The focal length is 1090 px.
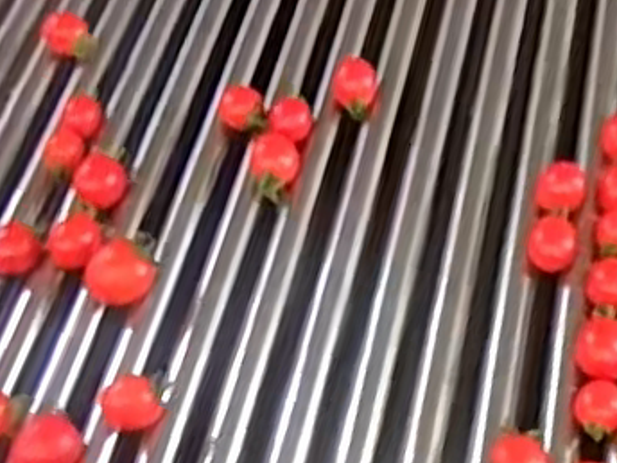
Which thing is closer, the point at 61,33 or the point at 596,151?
the point at 596,151

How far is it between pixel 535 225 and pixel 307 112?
14.7 centimetres

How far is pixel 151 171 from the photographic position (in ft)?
2.09

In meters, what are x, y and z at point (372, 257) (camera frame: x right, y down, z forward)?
(0.034, 0.014, 0.583)

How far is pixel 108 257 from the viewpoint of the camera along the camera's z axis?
57.3 cm

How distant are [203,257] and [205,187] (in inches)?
2.01

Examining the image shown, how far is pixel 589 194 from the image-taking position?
0.59 m

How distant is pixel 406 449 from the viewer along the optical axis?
51.4 cm

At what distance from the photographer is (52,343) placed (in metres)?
0.58

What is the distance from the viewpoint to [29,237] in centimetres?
60.0

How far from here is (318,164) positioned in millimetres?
625

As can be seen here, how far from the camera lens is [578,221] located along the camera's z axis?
57.6 centimetres

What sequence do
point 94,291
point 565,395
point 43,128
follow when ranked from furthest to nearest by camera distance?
point 43,128, point 94,291, point 565,395

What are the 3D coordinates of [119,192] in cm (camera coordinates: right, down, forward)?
(-10.6, -2.2, 61.8)

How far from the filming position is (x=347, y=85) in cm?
63.1

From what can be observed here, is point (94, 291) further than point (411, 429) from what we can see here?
Yes

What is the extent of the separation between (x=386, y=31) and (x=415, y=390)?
0.25m

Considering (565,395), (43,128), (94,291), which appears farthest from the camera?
(43,128)

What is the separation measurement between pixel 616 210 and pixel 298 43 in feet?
0.76

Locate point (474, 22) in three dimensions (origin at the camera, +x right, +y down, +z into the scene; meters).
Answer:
(0.103, -0.130, 0.678)

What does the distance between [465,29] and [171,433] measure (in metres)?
0.31

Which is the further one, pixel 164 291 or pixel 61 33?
pixel 61 33

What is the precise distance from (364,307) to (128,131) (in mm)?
191
